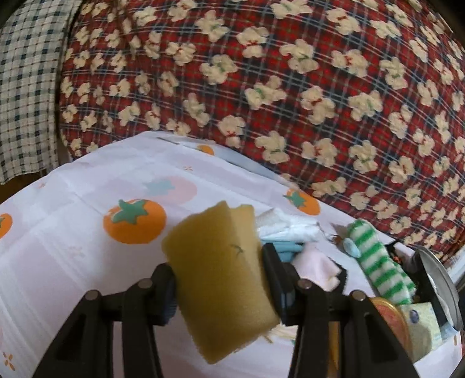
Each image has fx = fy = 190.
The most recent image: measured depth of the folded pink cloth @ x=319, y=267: 17.1 cm
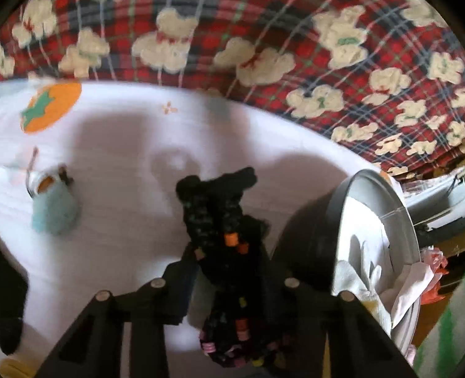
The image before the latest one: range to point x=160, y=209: 24.1 cm
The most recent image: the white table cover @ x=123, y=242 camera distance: 11.3 cm
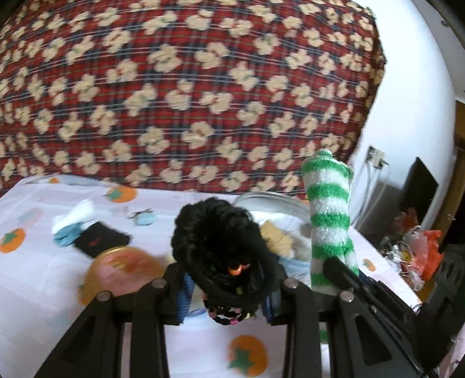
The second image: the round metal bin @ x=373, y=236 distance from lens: 21.3 cm
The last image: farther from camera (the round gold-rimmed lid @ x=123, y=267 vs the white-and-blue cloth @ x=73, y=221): the white-and-blue cloth
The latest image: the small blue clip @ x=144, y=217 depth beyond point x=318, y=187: 19.3 cm
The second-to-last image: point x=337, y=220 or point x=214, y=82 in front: point x=337, y=220
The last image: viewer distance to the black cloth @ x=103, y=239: 26.8 cm
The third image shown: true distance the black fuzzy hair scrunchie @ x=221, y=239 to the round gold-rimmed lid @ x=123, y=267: 19.1 cm
